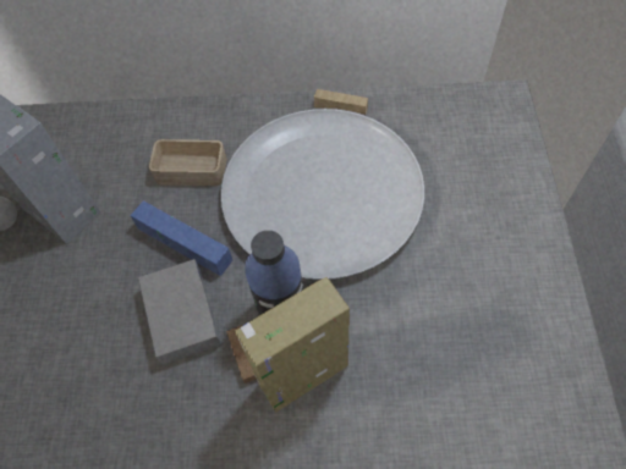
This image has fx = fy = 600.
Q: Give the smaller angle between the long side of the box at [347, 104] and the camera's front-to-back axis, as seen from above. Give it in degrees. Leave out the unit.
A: 70
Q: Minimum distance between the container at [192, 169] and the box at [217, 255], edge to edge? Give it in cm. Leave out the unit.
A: 4
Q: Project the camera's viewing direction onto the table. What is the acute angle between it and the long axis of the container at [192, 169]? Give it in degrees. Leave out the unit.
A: 83
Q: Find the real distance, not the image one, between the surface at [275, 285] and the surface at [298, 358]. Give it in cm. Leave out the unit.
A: 8
